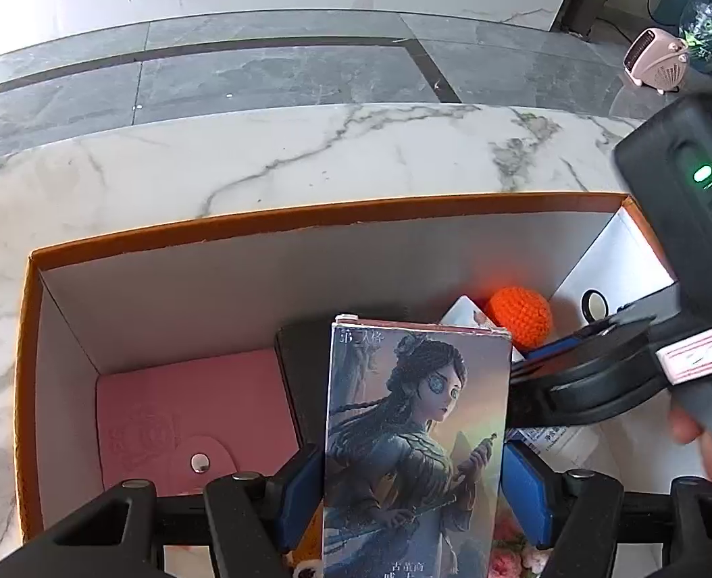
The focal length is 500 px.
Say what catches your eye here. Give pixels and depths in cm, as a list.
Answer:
- illustrated card box (415, 462): 14.2 cm
- pink snap wallet (192, 415): 24.1 cm

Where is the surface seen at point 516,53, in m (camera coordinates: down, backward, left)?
(-0.798, -1.488, -0.507)

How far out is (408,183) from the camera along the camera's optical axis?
39.3 centimetres

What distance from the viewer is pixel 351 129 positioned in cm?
42.3

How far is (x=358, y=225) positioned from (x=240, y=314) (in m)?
0.074

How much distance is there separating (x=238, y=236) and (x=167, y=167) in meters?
0.211

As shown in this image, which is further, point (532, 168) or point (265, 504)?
point (532, 168)

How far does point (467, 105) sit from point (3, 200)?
1.427 ft

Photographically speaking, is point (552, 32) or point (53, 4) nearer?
point (53, 4)

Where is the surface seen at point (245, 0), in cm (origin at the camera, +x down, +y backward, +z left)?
(-88.2, -133.7, 35.8)

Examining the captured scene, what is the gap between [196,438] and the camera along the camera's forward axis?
0.765ft

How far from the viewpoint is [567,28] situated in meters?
1.704

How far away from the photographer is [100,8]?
118.8 cm

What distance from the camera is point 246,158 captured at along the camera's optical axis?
38.5cm

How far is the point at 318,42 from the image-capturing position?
1302mm

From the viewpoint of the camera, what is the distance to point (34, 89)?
1.066 meters

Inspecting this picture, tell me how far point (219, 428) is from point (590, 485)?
193mm
